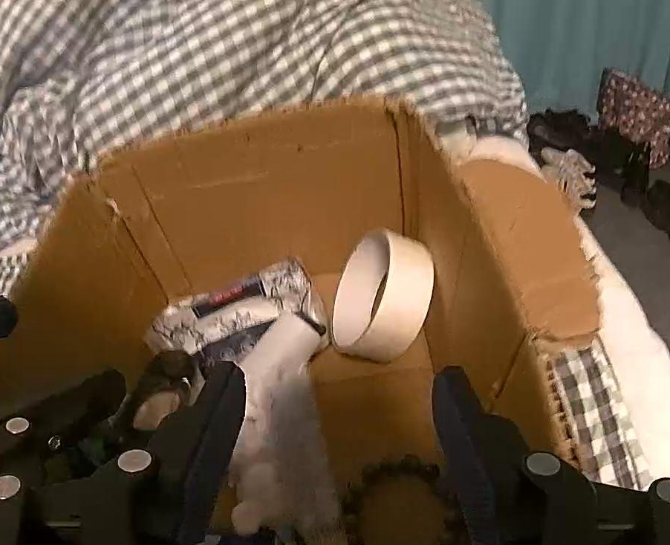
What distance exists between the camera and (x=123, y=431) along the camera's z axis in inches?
9.17

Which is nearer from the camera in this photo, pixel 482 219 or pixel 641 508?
pixel 641 508

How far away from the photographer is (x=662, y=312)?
99.2 centimetres

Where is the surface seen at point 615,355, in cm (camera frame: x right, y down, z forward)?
(19.7, 6.0, 27.7)

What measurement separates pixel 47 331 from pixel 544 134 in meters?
1.646

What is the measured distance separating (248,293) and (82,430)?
0.200m

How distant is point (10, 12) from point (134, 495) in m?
0.499

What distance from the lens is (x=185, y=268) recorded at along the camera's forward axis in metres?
0.368

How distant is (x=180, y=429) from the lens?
8.9cm

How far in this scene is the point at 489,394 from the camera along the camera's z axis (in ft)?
0.609

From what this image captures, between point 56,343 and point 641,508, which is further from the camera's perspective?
point 56,343

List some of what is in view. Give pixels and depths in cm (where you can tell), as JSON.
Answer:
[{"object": "tape roll", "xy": [384, 296]}, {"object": "open cardboard box", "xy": [267, 187], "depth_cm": 32.0}, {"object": "bead bracelet", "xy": [399, 522]}, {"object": "grey-white tube", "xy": [291, 424], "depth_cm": 26.0}]

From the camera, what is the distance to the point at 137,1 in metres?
0.396

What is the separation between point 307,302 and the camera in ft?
1.030

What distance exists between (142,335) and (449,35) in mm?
422

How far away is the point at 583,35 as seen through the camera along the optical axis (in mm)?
1303

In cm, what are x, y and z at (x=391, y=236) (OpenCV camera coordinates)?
(3.4, -2.2, 28.0)
